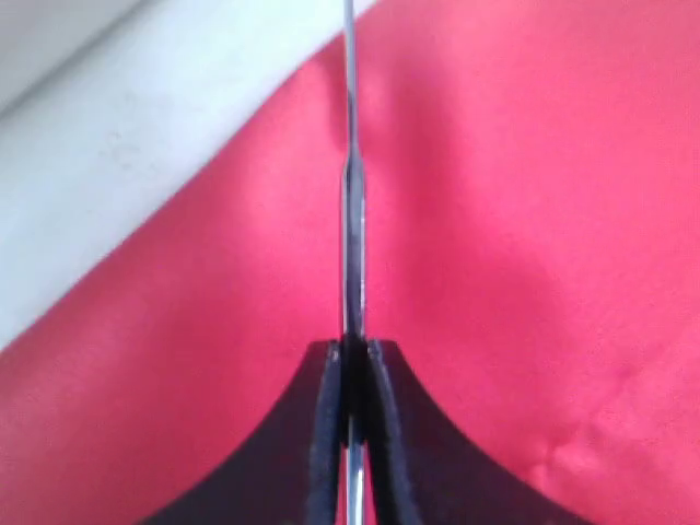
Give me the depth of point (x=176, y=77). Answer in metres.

0.163 metres

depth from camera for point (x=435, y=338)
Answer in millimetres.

171 millimetres

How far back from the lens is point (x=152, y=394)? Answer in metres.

0.170 metres

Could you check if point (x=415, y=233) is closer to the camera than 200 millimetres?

yep

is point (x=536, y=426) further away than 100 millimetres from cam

yep

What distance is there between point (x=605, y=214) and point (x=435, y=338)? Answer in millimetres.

66 millimetres

